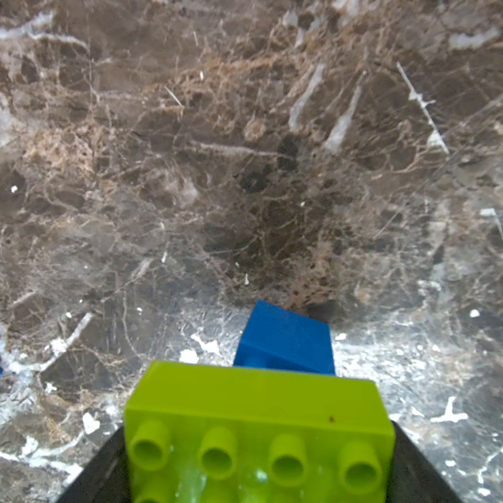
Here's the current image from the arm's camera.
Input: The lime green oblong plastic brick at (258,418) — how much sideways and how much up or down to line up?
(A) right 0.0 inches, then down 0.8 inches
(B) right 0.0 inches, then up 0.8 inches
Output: (B)
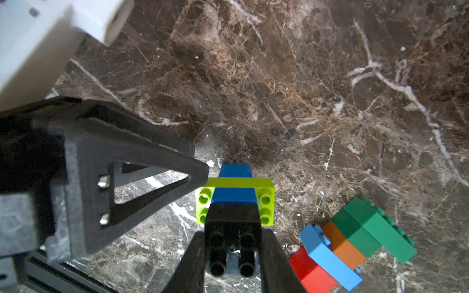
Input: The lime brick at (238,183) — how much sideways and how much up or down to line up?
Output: right 0.1 inches, then up 0.0 inches
